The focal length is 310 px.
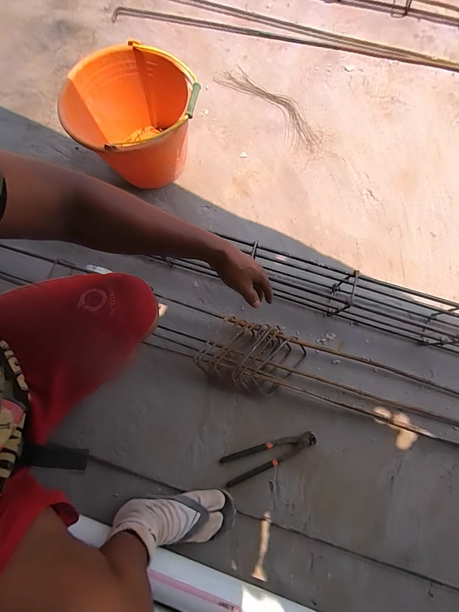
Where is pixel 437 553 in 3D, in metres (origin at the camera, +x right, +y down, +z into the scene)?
(0.475, 0.564, 0.697)

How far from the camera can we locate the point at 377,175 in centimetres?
91.6

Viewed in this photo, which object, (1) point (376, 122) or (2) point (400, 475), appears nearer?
(2) point (400, 475)

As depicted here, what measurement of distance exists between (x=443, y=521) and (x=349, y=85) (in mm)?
1283

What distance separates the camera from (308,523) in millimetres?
721

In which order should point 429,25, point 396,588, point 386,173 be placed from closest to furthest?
point 396,588 < point 386,173 < point 429,25

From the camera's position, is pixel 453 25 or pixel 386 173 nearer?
pixel 386 173

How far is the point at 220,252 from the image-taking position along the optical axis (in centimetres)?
47.6

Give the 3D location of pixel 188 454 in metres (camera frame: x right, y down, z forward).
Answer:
(-0.104, 0.374, 0.772)

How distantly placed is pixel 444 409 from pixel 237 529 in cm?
57.6

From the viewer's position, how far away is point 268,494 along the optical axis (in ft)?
2.43

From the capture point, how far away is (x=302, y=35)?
3.601 ft

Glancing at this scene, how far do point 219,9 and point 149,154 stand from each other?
0.78 meters

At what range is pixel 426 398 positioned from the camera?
0.76 meters

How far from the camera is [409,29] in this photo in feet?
3.37

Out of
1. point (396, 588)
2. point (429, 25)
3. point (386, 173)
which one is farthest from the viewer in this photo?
point (429, 25)

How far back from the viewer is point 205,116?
100.3 centimetres

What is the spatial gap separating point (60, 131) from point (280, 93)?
2.445 ft

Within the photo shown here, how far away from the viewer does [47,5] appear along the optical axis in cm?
124.4

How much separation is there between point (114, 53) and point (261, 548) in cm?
128.4

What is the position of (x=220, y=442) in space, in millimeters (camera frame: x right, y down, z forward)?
(-21, 344, 774)

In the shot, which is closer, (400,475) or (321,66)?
(400,475)

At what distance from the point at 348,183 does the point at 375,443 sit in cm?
72.5
